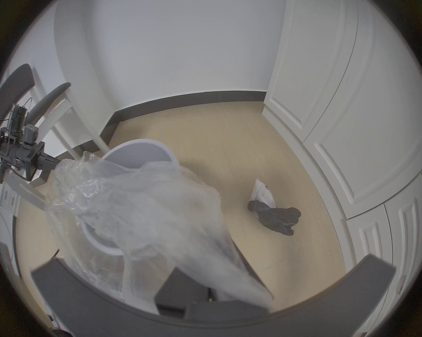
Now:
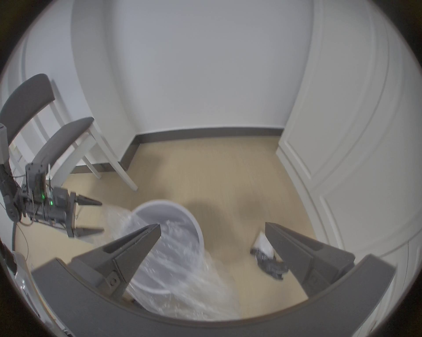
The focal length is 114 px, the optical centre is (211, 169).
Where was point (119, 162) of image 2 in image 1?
[98, 135]
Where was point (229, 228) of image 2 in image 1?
[220, 184]
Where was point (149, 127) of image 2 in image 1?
[128, 101]
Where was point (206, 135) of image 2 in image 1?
[188, 102]
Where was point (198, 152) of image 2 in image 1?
[180, 118]
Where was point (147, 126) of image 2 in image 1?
[126, 100]
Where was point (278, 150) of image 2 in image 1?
[264, 110]
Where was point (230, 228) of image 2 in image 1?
[221, 184]
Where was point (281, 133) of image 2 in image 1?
[265, 94]
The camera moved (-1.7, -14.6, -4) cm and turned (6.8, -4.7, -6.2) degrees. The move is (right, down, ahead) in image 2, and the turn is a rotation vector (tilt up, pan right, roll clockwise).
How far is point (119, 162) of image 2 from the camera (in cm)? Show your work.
In image 1: (98, 135)
Lens distortion: too large to triangulate
Depth by eye ≈ 59.0 cm
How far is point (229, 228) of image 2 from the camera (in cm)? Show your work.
In image 1: (220, 184)
Lens distortion: too large to triangulate
Depth by eye ≈ 46.9 cm
